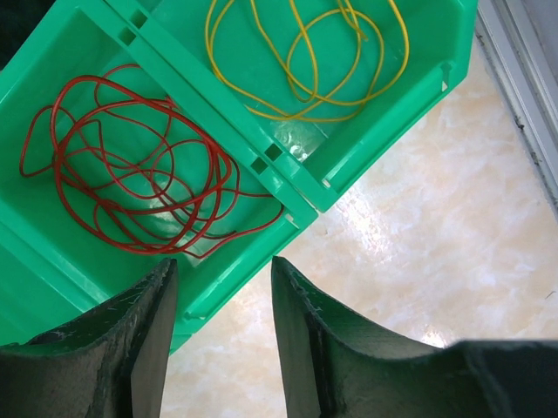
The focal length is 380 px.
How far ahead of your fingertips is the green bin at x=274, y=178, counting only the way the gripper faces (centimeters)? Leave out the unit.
6

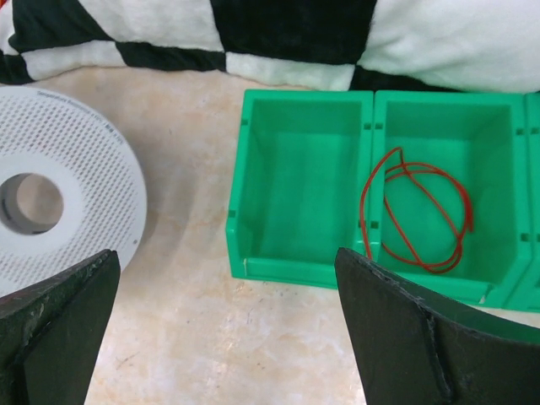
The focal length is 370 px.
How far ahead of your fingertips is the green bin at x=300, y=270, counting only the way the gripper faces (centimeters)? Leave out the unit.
9

